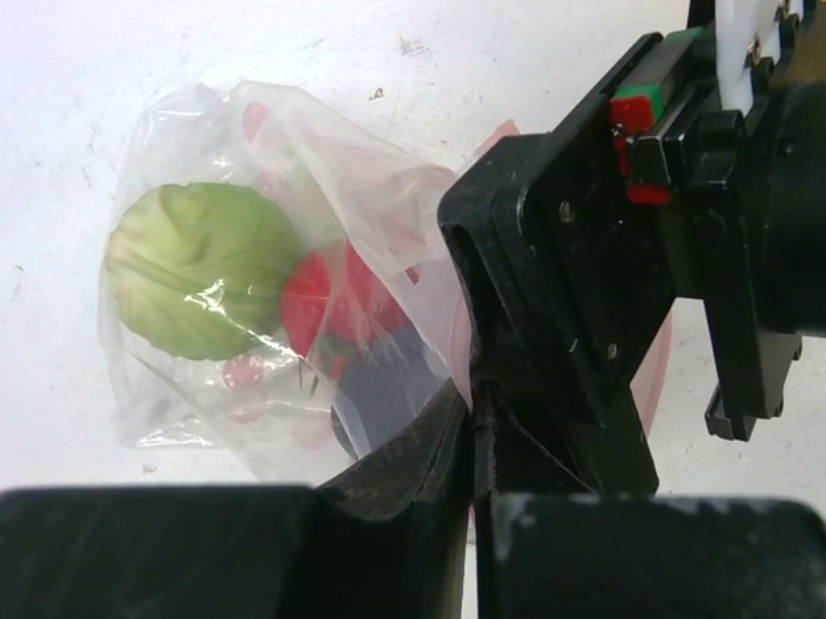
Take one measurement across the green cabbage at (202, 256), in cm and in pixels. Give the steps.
Real size ≈ 9.4 cm
Opposite edges: (170, 354), (226, 185)
Apparent size = √((226 - 170)² + (354 - 185)²) = 178 px
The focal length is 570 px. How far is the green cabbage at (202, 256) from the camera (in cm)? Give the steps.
Distance from the camera = focal length × real size / apparent size = 570 × 9.4 / 178 = 30.1 cm
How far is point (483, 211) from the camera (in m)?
0.09
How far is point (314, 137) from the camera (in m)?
0.36
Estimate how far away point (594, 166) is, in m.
0.10
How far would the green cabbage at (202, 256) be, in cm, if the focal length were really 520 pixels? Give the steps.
Distance from the camera = focal length × real size / apparent size = 520 × 9.4 / 178 = 27.5 cm
